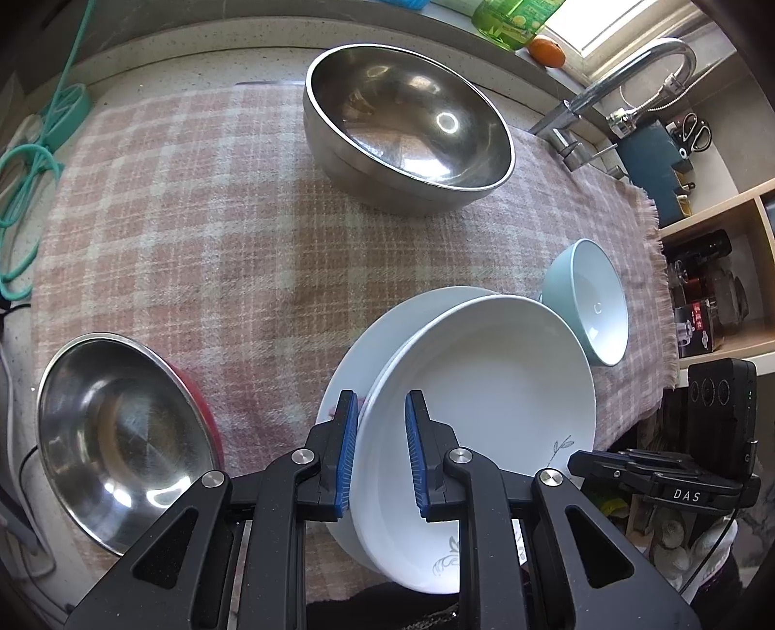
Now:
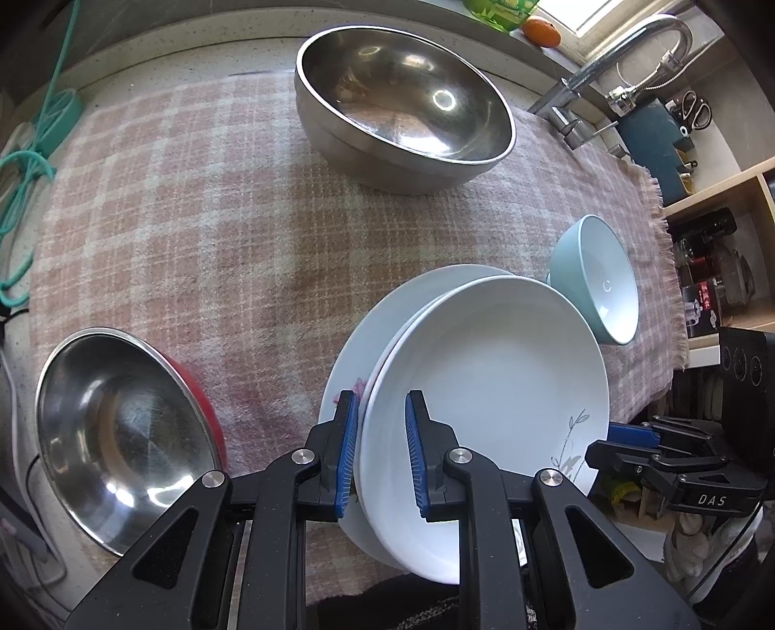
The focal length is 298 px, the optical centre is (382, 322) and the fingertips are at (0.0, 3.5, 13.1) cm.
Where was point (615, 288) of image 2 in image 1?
[606, 310]
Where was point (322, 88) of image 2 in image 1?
[329, 106]
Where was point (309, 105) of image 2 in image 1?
[315, 123]
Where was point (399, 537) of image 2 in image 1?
[382, 546]
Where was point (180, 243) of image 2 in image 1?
[184, 252]
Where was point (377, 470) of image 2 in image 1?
[368, 480]
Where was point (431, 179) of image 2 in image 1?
[430, 203]
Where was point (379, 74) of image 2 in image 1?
[385, 93]
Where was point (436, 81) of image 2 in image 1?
[440, 102]
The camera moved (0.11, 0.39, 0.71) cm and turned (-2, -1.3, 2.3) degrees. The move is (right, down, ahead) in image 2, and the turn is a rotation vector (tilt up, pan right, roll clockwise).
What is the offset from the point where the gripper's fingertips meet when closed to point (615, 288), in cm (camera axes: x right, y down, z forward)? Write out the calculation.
In image 1: (606, 310)
Lens distortion: too large to triangulate
Depth ≈ 21.6 cm
Right of the camera ≈ 22.0 cm
Down from the camera ≈ -3.2 cm
Offset = (right, down, depth) - fingertips = (22.0, -3.2, 21.6) - (0.0, 3.5, 13.1) = (22.0, -6.7, 8.5) cm
Between the fingers? no
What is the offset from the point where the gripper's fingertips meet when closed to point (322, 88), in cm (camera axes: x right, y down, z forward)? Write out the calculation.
In image 1: (329, 106)
Lens distortion: too large to triangulate
Depth ≈ 13.8 cm
Right of the camera ≈ -3.6 cm
Down from the camera ≈ -14.3 cm
Offset = (right, down, depth) - fingertips = (-3.6, -14.3, 13.8) - (0.0, 3.5, 13.1) = (-3.6, -17.8, 0.7) cm
Between the fingers? no
